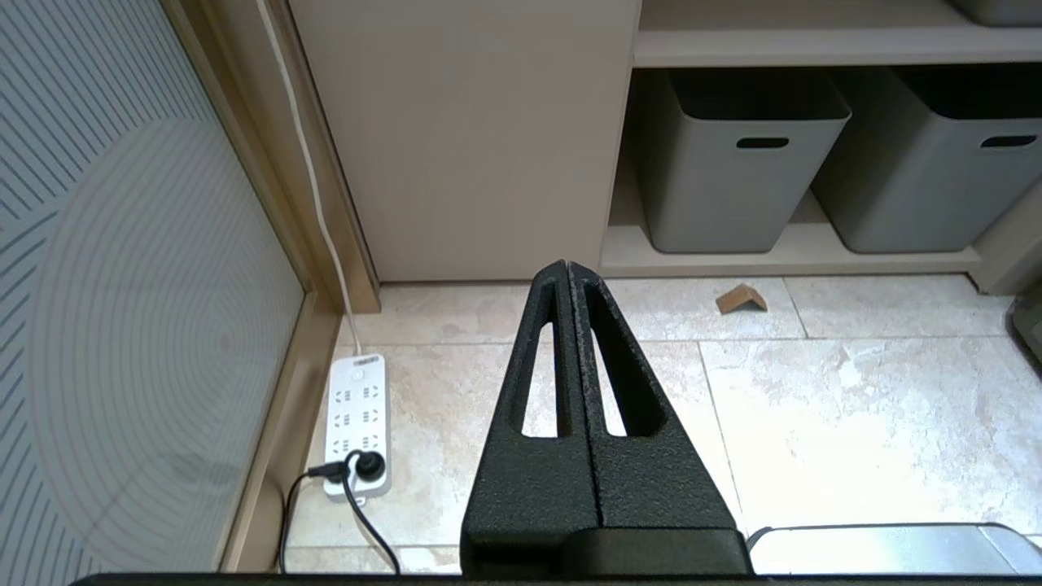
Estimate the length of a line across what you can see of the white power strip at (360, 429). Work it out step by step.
Real size ≈ 9.4 cm
Endpoints: (326, 430), (389, 429)
Apparent size = √((389 - 326)² + (430 - 429)²) = 63 px
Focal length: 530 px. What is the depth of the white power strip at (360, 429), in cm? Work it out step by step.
Distance = focal length · real size / apparent size = 530 · 9.4 / 63 = 79.1 cm
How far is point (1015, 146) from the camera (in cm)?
80.2
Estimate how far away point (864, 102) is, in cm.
91.5
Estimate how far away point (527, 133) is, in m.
0.744
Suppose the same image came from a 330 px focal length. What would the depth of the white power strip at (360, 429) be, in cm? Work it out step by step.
Distance = focal length · real size / apparent size = 330 · 9.4 / 63 = 49.2 cm
